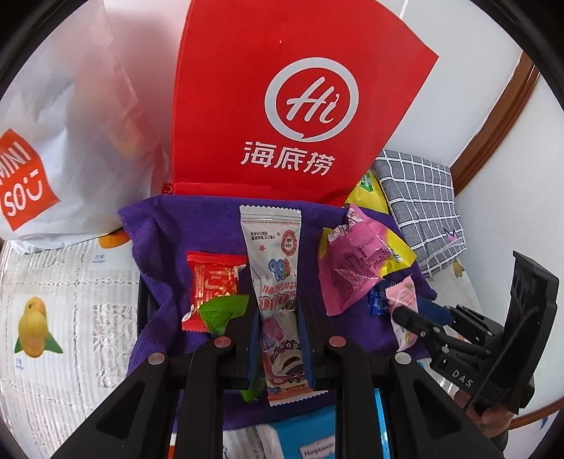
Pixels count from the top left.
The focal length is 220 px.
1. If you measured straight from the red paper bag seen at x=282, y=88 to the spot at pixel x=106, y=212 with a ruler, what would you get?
19.0 centimeters
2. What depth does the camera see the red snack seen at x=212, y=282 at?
17.5 centimeters
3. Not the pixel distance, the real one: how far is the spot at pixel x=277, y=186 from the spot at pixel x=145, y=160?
14.5 centimeters
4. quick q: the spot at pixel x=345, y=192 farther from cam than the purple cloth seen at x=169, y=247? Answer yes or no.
yes
